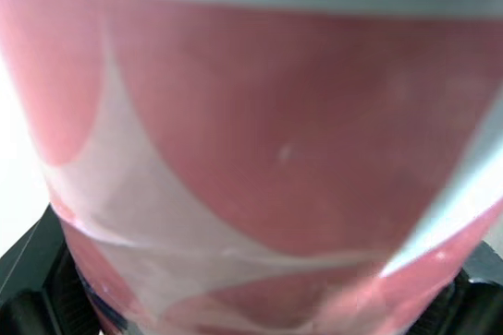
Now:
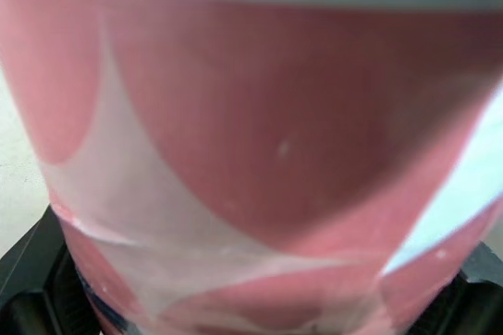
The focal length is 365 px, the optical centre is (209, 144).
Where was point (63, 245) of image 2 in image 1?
on the gripper
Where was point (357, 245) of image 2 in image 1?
moved
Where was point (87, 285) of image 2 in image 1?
on the gripper
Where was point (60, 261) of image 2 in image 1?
on the gripper
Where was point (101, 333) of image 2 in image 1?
on the gripper
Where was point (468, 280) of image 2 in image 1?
on the gripper
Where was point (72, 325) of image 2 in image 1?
on the gripper
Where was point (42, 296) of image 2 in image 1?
on the gripper
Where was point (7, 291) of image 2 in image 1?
on the gripper
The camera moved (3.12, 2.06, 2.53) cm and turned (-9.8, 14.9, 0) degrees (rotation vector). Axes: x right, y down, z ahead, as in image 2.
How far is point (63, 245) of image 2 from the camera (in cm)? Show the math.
Match in image 1: it moves with the camera, so can't triangulate
Depth ≈ 7.5 cm
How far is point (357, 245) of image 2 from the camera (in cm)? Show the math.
Match in image 1: it moved, so can't triangulate
Depth ≈ 5.3 cm
